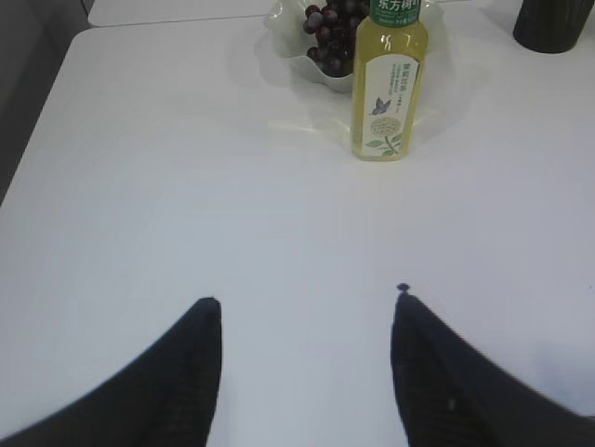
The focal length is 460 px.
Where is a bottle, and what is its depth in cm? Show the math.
Position in the image: (390, 78)
Endpoints: (353, 76), (421, 83)
Size in pixels = √((421 - 353)² + (83 - 76)²) = 68 px
True size ≈ 6.2 cm
Depth = focal length × true size / size in pixels = 460 × 6.2 / 68 = 41.9 cm
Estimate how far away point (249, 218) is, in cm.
44.6
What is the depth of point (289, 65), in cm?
59.9
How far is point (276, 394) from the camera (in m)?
0.342
